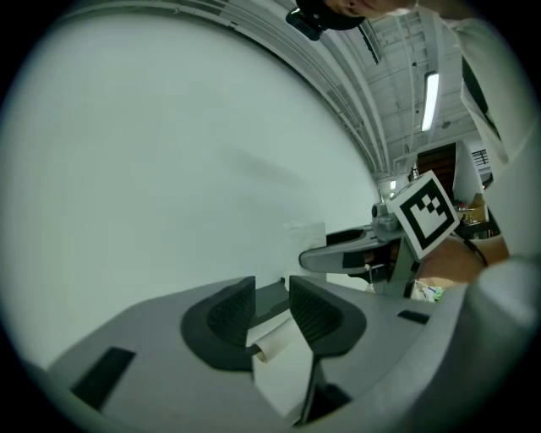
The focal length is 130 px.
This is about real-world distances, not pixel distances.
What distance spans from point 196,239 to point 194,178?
0.12 metres

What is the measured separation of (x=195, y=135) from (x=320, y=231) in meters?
0.32

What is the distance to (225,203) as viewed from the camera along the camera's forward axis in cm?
25.6

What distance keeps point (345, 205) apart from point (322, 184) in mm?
297

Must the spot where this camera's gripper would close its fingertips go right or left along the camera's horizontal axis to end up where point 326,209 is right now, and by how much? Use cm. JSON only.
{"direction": "right", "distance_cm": 24.1}

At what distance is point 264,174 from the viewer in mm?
342

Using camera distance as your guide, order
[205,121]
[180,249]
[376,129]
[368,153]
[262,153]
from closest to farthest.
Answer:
[180,249] < [205,121] < [262,153] < [376,129] < [368,153]

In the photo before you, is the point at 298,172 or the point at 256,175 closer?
the point at 256,175

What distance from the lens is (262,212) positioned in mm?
314

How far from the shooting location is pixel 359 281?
0.73m

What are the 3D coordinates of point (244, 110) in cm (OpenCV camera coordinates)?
(-8.7, -34.4, 34.3)

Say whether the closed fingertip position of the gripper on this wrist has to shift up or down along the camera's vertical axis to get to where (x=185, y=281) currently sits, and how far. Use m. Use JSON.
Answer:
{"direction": "down", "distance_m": 0.057}

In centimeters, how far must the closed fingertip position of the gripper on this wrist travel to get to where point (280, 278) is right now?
22.5

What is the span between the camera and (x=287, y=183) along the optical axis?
401mm

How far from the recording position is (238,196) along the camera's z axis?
0.28m

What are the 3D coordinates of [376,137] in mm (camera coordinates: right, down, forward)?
(1646, -1225, 1471)

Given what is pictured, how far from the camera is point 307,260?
15.1cm

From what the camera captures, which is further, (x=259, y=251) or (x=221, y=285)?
(x=259, y=251)

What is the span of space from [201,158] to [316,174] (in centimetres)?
47.9

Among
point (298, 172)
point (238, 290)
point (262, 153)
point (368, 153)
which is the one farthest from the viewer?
point (368, 153)

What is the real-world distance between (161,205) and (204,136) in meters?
0.18

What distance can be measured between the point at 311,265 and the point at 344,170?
1021mm

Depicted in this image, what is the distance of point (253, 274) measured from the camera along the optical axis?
10.39 inches

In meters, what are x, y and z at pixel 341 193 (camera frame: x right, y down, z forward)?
(0.446, -0.142, 0.741)

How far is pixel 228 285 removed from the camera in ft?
0.29

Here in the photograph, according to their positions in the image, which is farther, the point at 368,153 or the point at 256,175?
the point at 368,153

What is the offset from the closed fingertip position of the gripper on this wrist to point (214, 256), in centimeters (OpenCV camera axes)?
(-11.4, 2.3, 11.0)
